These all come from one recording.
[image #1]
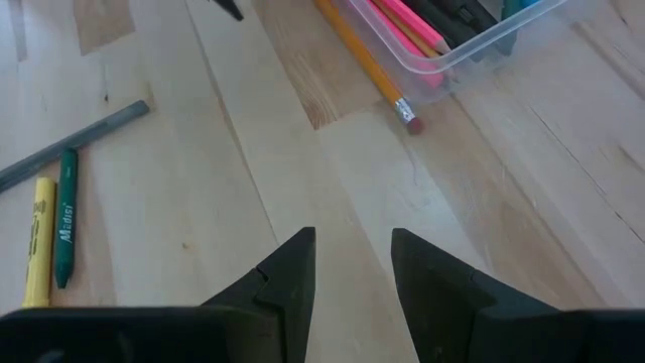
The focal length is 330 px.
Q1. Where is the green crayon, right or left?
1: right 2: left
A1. 2

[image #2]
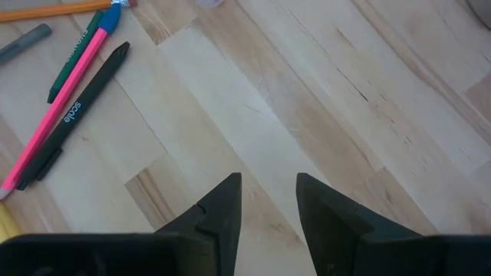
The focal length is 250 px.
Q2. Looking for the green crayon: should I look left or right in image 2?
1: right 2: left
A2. 2

